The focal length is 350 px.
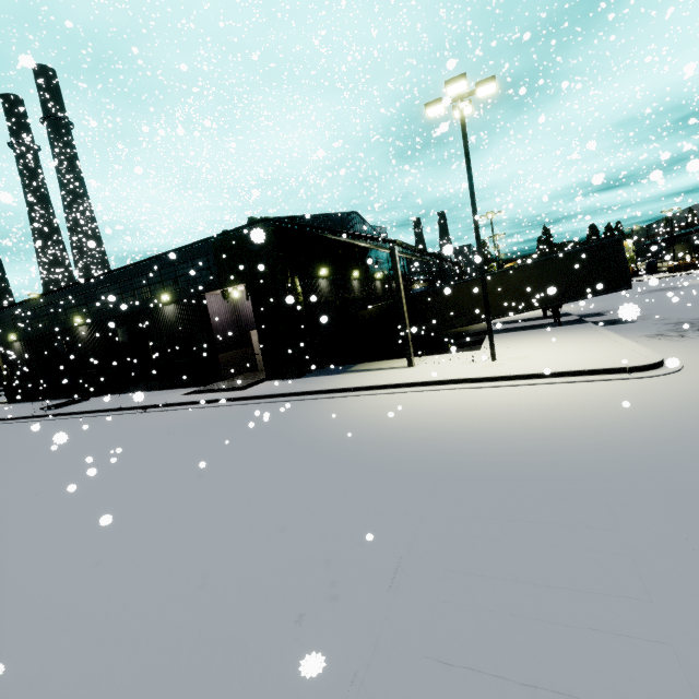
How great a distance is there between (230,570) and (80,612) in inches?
72.1

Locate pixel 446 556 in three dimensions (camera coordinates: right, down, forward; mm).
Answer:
(1158, 2480, 4188)

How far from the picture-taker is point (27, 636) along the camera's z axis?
13.4ft

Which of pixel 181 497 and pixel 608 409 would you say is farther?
pixel 608 409

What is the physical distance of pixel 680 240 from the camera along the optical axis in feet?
221

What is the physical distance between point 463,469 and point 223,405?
1168cm

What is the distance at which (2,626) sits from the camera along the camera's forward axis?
14.2ft

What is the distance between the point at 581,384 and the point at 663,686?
8.44 metres

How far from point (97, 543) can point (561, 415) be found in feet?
30.7

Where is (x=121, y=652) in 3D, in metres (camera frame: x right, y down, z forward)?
(-2.37, 3.16, 3.64)

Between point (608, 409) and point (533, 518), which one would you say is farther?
point (608, 409)

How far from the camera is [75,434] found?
48.5ft

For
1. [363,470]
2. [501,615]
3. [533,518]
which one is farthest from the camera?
[363,470]

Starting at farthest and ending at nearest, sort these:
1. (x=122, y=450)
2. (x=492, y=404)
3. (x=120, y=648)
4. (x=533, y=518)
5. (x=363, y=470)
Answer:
(x=122, y=450) > (x=492, y=404) > (x=363, y=470) > (x=533, y=518) > (x=120, y=648)

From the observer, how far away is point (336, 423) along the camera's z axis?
10062 millimetres

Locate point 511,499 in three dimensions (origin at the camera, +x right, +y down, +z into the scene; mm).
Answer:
(2355, 2180, 5074)

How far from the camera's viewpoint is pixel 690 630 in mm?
2900

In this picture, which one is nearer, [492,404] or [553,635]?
[553,635]

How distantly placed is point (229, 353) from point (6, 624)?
54.7 ft

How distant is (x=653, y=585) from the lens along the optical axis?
3.36 meters

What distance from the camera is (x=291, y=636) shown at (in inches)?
137

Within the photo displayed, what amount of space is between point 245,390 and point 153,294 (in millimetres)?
9808

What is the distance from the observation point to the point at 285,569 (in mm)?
4438
